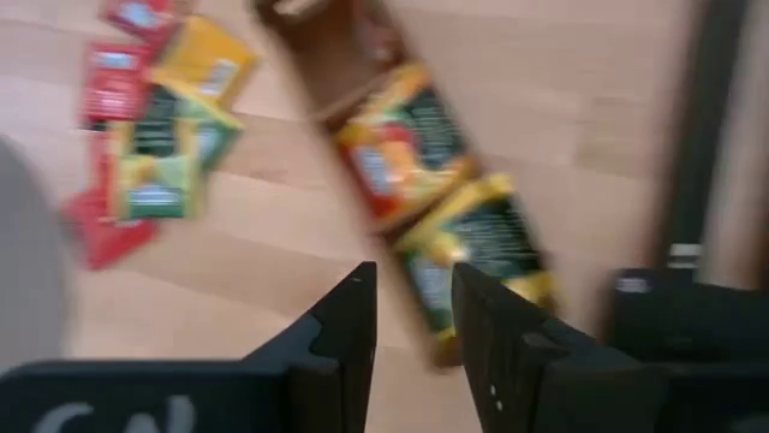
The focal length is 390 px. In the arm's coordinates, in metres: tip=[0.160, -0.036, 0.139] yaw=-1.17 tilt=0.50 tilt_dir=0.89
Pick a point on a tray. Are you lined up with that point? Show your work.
Tray: at (445, 181)
Where the gripper would land: (458, 261)
Offset right in the image ≈ -0.003 m
Offset up in the image ≈ 0.046 m
Image right, in the arm's axes = (cos(yaw), sin(yaw)) = (cos(-1.17), sin(-1.17)) = (0.390, -0.921)
Image up, in the arm's axes = (-sin(yaw), cos(yaw)) = (0.921, 0.390)
Move = offset right · image right + offset up · image up = -0.003 · (0.390, -0.921) + 0.046 · (0.921, 0.390) = (0.041, 0.021) m
Target = tip + move = (0.160, -0.036) + (0.041, 0.021) = (0.201, -0.015) m
Distance to move = √(0.041² + 0.021²) = 0.046 m
Lined up (within 0.02 m)? 0.046 ≥ 0.02, so no
